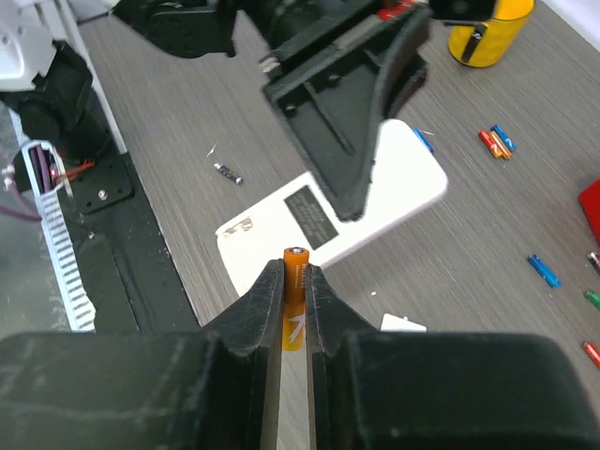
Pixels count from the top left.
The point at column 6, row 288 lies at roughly 41.9 cm from the camera.
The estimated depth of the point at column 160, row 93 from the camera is 52.8 cm.
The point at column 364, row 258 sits 43.6 cm from the camera.
